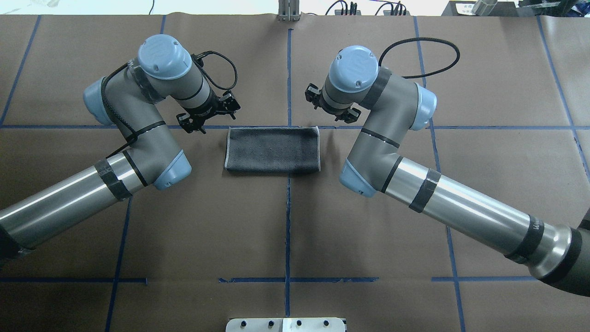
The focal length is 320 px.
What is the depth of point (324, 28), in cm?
102.4
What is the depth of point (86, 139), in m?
0.876
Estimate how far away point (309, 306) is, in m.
0.736
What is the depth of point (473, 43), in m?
1.006
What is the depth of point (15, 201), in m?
0.818
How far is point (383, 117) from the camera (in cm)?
56.0
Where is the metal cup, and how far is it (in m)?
(483, 8), 1.079 m
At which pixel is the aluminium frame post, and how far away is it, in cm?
(288, 10), 99.1 cm
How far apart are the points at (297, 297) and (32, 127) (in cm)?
85.1
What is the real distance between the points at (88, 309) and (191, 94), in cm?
54.6
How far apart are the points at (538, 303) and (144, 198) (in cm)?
97.6
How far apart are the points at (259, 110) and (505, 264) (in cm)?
73.7
